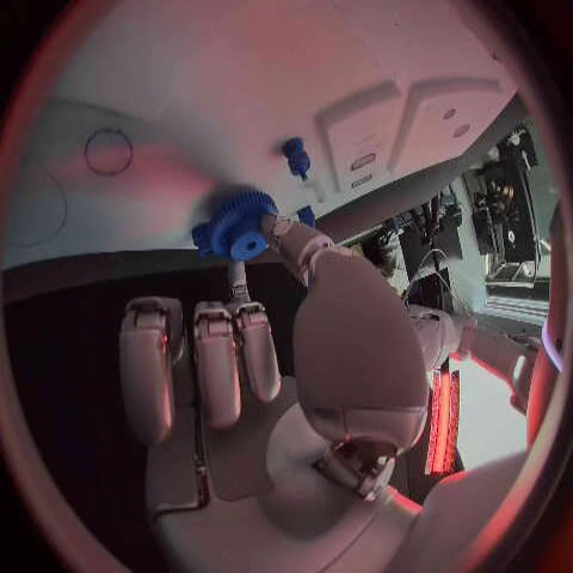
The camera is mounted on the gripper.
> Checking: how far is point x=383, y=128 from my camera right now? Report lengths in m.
About 0.079 m.
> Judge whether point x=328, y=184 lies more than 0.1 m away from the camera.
Yep.
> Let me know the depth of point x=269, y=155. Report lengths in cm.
I'd say 9.1 cm.
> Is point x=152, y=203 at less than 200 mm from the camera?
Yep.
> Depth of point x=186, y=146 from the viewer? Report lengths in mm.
Its depth is about 59 mm.
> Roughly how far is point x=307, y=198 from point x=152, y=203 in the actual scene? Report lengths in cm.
Around 14.9 cm, point to point.
